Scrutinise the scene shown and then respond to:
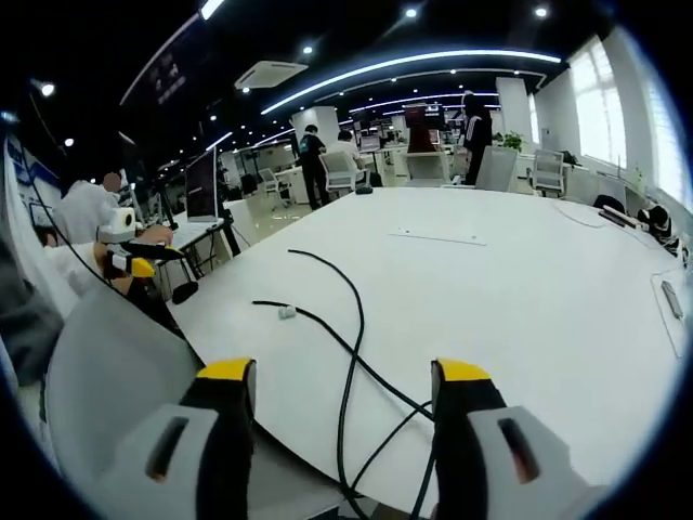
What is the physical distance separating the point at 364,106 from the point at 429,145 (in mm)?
4561

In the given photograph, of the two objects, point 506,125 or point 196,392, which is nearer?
point 196,392

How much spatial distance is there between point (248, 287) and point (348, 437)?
1.441ft

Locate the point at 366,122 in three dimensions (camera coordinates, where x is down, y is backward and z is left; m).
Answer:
(-2.282, -3.272, -0.327)

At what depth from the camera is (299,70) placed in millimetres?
2510

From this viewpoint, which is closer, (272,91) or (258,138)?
(272,91)

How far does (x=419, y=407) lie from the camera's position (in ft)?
0.683

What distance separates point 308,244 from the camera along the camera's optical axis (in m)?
0.708

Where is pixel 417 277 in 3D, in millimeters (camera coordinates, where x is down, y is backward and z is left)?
(34, -447, -143)

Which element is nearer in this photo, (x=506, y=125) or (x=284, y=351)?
(x=284, y=351)

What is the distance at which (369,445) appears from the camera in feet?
0.611

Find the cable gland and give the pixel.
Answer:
(288, 313)

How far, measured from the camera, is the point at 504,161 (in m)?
1.094

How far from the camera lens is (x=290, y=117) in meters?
5.343

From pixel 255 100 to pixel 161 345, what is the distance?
541.7 cm

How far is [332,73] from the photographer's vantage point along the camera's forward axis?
10.726 feet

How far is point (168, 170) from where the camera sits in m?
4.112

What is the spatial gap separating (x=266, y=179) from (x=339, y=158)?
7.816 feet
